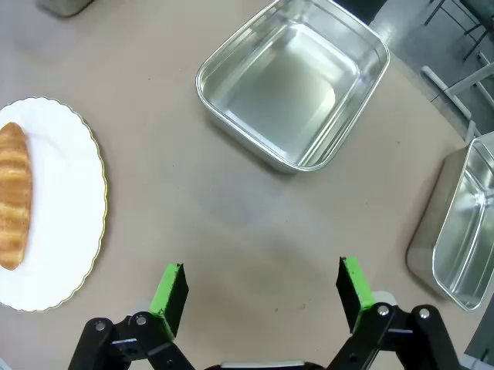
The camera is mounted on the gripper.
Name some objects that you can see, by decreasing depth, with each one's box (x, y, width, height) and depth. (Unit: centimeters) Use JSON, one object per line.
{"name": "rectangular metal pan", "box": [407, 139, 87, 172], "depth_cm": 28.0}
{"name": "rectangular metal pan", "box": [196, 0, 194, 172], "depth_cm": 27.6}
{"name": "white plate", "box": [0, 98, 107, 213], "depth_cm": 22.3}
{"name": "bread roll", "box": [0, 122, 32, 148], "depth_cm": 19.7}

